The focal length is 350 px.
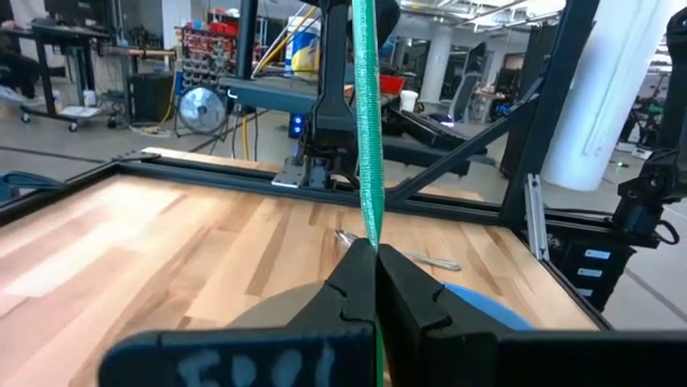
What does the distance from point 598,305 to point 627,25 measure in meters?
3.782

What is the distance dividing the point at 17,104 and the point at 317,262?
4845 mm

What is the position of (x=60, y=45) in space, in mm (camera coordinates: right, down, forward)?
(-2872, -1516, 3455)

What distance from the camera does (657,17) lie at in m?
3.111

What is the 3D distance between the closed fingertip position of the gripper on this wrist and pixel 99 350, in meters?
0.292

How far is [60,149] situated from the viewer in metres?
3.032

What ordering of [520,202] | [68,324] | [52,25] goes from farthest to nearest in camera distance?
[52,25] → [520,202] → [68,324]

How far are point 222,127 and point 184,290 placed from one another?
3832 millimetres

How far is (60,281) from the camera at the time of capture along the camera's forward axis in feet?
1.140

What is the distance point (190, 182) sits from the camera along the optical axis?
0.626 metres

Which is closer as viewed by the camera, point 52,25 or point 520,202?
point 520,202

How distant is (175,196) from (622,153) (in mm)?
5837

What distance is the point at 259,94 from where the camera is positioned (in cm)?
95.9

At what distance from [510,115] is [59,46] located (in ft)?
14.891

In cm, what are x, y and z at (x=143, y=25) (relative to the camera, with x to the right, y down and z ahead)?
(-244.5, -206.1, 413.9)

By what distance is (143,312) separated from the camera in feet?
1.065

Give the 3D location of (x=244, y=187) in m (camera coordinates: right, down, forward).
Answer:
(-0.185, -0.017, 0.628)

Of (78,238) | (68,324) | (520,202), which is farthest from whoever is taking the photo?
(520,202)

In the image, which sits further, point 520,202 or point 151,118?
point 151,118

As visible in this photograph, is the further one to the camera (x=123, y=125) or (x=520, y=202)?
(x=123, y=125)

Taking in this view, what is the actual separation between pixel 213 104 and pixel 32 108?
1.891 meters

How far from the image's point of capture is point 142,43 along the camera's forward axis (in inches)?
164.21

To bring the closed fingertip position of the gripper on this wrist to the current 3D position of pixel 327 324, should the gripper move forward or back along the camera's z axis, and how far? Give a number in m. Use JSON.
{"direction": "back", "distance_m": 0.051}

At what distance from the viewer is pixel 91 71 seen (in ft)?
12.242

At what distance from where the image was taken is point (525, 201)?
602 mm

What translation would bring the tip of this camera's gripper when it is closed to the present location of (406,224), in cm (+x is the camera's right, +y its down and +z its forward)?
(9.2, 2.8, 48.7)

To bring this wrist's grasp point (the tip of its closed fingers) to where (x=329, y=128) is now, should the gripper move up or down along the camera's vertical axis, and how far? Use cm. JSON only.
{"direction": "up", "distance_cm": 13.2}
